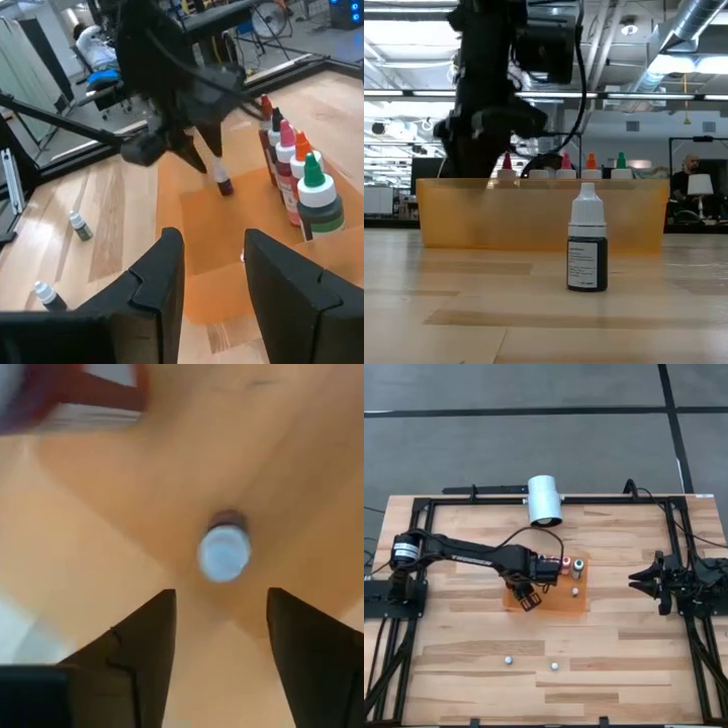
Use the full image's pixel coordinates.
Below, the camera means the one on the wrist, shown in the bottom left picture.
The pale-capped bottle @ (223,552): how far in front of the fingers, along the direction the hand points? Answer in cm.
1.0 centimetres
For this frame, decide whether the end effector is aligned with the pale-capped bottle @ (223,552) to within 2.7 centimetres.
yep
